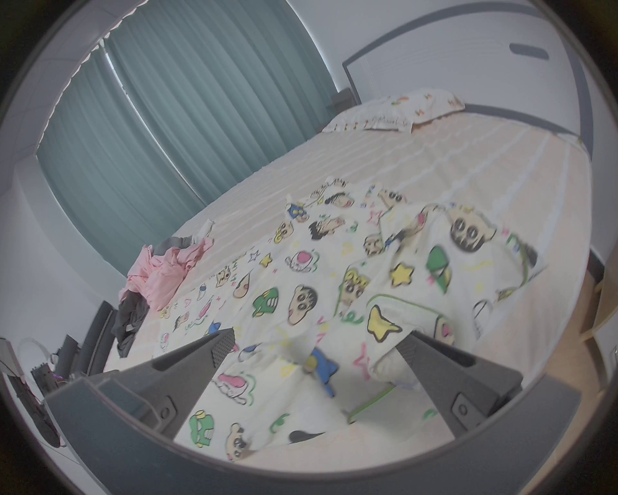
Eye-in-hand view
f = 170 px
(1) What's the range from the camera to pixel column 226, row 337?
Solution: It's about 7.7 cm away.
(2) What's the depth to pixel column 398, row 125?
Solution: About 44.3 cm.
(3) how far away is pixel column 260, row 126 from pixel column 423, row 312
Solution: They're about 166.2 cm apart.
